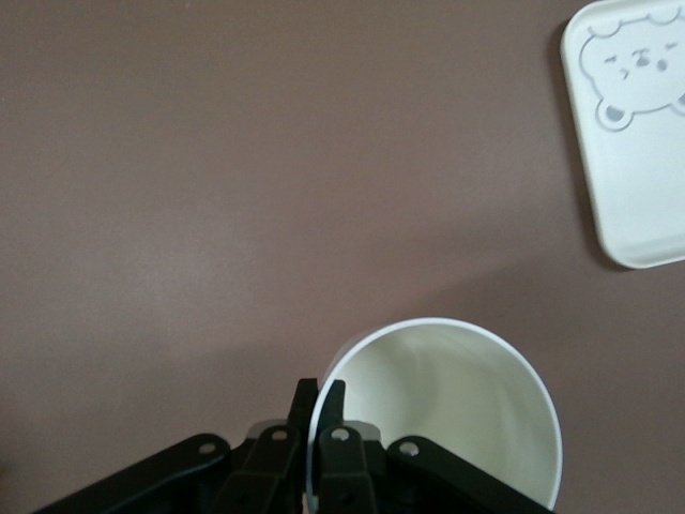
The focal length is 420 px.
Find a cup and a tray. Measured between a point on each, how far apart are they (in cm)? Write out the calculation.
Cup: at (439, 379), depth ≈ 19.1 cm
Tray: at (622, 45), depth ≈ 34.6 cm
Gap across the image ≈ 30.2 cm
Depth gap = 34.6 - 19.1 = 15.5 cm
Straight-line distance = √(gap across the image² + depth gap²) = √(30.2² + 15.5²) = 33.9 cm
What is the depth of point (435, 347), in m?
0.191
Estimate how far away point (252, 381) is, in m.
0.356
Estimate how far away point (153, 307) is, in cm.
35.5
